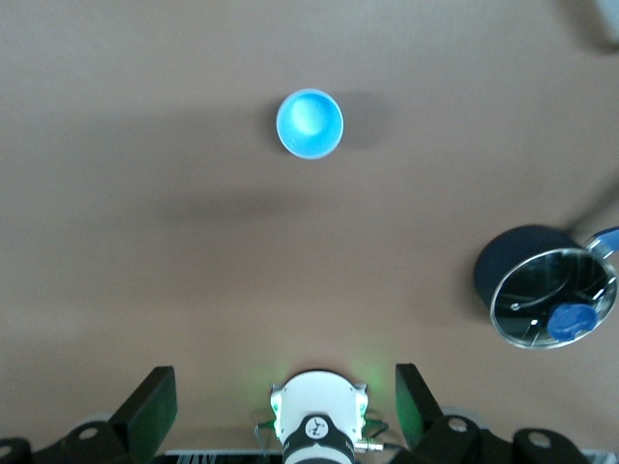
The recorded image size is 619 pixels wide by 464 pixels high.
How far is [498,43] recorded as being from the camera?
451mm

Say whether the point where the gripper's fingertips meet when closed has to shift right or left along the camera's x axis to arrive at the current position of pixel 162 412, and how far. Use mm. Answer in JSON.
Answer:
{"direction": "left", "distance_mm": 44}

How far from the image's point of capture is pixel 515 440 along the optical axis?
9.9cm

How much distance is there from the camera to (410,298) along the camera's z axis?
2.048 feet

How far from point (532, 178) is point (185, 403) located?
0.750m

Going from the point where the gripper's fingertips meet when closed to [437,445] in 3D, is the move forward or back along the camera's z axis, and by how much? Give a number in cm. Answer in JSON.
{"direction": "back", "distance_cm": 6.8}

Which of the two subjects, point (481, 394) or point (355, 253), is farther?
point (481, 394)

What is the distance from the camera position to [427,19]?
1.453 feet

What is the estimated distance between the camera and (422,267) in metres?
0.597

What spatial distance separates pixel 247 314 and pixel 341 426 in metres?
0.249

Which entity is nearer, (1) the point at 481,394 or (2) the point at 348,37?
(2) the point at 348,37

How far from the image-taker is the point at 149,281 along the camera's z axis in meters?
0.626

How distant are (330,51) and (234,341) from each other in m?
0.503

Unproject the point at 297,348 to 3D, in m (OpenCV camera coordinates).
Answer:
(-0.027, 0.210, 0.683)

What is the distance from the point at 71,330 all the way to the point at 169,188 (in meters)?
0.361

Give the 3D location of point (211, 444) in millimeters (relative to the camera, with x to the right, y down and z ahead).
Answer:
(-222, 465, 819)

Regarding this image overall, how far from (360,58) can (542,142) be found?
0.272 meters

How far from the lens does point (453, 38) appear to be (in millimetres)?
451

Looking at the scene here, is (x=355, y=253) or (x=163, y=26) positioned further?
(x=355, y=253)

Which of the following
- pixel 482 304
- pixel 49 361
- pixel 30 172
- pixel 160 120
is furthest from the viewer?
pixel 49 361

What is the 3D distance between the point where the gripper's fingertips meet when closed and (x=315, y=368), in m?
0.575

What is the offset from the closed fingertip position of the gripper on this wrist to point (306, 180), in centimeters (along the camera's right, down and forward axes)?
(0.2, -13.6, 37.5)

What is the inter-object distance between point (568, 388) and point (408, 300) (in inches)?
15.07

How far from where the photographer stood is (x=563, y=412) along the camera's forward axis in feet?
2.411

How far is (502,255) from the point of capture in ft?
1.759

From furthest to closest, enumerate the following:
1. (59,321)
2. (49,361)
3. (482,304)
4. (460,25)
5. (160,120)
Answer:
(49,361), (59,321), (482,304), (160,120), (460,25)

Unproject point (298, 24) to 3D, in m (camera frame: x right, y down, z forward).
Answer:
(-0.016, -0.253, 0.450)
